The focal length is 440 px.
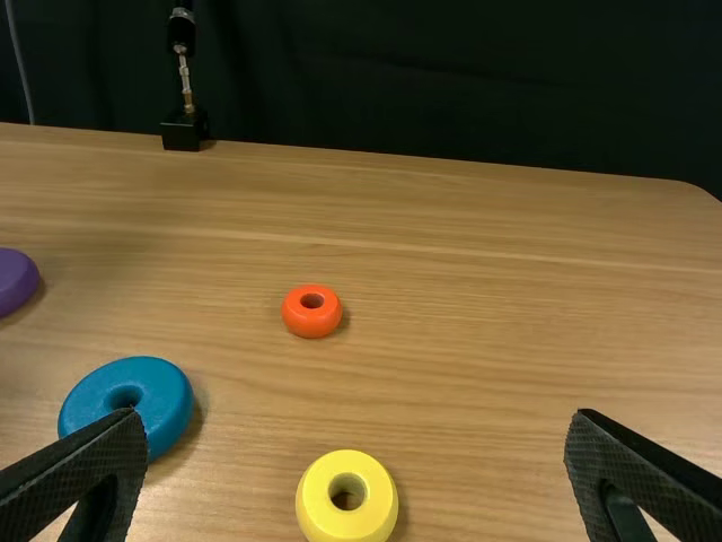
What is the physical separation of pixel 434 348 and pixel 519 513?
11.9 cm

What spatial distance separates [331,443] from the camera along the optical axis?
0.250 metres

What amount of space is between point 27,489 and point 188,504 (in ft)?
0.586

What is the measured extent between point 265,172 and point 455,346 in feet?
1.083

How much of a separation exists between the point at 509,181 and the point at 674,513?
55.2 centimetres

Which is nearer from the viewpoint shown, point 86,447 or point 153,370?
point 86,447

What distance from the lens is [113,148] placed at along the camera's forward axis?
1.827 ft

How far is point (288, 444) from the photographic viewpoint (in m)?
0.247

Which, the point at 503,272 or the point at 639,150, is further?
the point at 639,150

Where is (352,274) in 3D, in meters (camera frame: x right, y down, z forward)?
(-0.001, 0.002, 0.380)

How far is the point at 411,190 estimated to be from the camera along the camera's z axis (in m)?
0.526

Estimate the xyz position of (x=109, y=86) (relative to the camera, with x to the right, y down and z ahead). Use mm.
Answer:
(-384, -294, 682)

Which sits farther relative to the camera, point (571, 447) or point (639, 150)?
point (639, 150)

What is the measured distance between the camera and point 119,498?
0.085 m

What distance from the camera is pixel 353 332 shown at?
32.4cm

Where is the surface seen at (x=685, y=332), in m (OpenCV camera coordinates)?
(0.270, 0.049, 0.352)

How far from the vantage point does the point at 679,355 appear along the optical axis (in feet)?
1.084

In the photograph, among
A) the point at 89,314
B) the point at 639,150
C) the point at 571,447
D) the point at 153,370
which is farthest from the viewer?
the point at 639,150

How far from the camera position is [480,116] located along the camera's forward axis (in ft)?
2.192

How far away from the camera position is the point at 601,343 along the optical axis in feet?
1.096

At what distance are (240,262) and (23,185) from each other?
0.281 meters

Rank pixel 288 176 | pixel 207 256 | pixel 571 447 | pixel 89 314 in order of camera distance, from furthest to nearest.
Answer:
pixel 288 176 → pixel 207 256 → pixel 89 314 → pixel 571 447

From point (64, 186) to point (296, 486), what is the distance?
1.387ft
